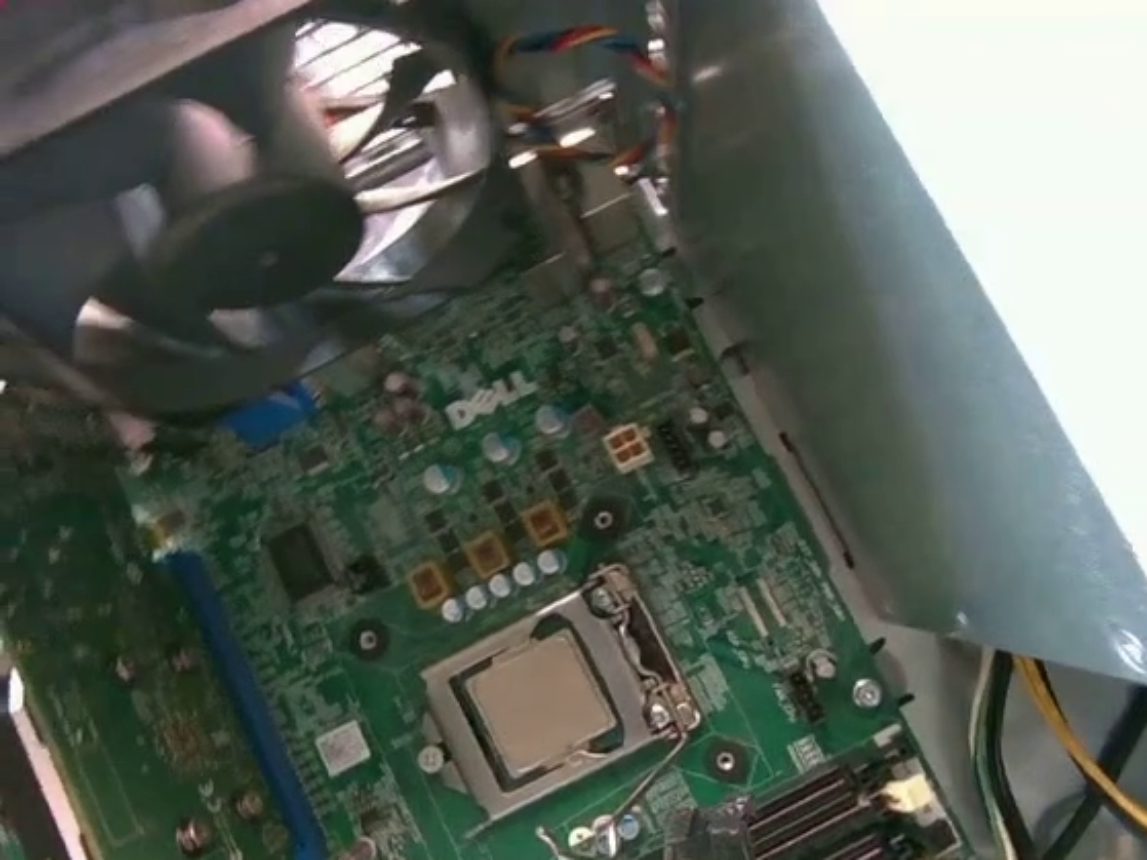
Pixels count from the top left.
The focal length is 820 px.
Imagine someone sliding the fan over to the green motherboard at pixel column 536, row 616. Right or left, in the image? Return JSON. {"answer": "right"}
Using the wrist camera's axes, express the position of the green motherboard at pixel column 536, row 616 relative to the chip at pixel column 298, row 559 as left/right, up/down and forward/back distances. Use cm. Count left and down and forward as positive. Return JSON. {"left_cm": -6.9, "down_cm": 1.6, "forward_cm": -0.5}
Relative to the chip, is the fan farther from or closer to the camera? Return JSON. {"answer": "closer"}
